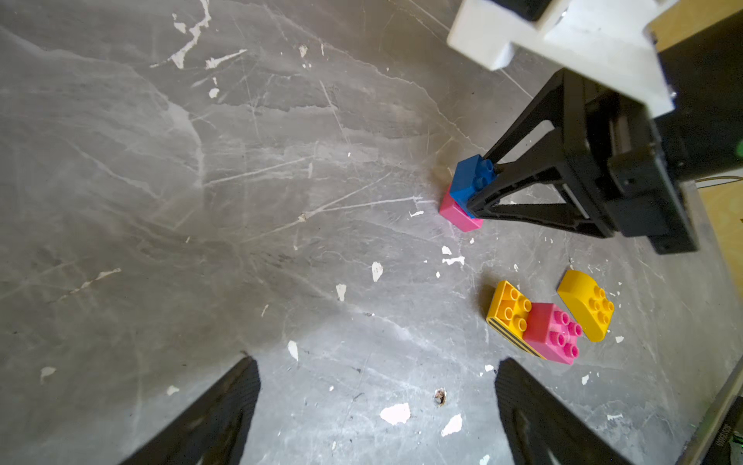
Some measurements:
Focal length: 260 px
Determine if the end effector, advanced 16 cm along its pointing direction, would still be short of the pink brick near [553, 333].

No.

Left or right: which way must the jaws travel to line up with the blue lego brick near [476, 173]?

Right.

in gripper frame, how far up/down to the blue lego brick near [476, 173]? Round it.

Go 4 cm up.

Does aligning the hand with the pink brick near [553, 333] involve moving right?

Yes.

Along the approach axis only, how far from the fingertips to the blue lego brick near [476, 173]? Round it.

12 cm more.

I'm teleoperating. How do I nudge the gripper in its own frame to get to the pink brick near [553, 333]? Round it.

Go 13 cm right, 7 cm down and 8 cm forward.

